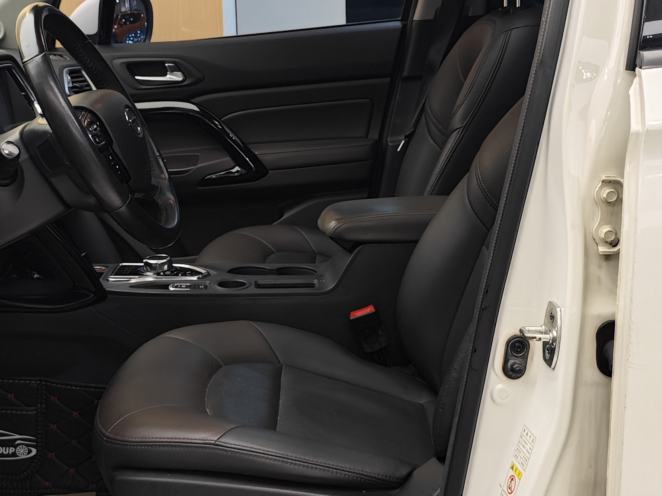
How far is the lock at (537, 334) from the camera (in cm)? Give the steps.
Edges: (519, 328), (553, 367)
True size: about 5.4 cm
Size in the image = sqrt((553 - 519)^2 + (367 - 328)^2) = 52 px
Focal length: about 1080 px
Depth = focal length * true size / size in the image = 1080 * 5.4 / 52 = 112.2 cm
